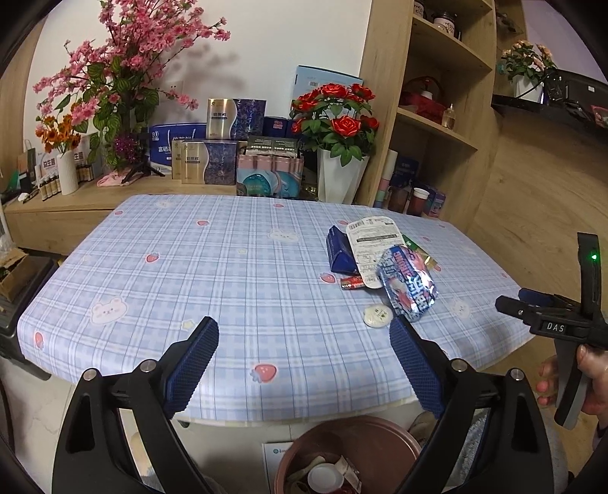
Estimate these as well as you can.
more distant: the spot at pixel (x=443, y=264) or the table at (x=160, y=266): The spot at pixel (x=443, y=264)
the little red scrap at (x=352, y=283) distance from viewpoint: 381 mm
deeper of the dark blue wrapper at (x=340, y=253) and the spot at pixel (x=157, y=155): The spot at pixel (x=157, y=155)
depth of the spot at pixel (x=182, y=148): 726 mm
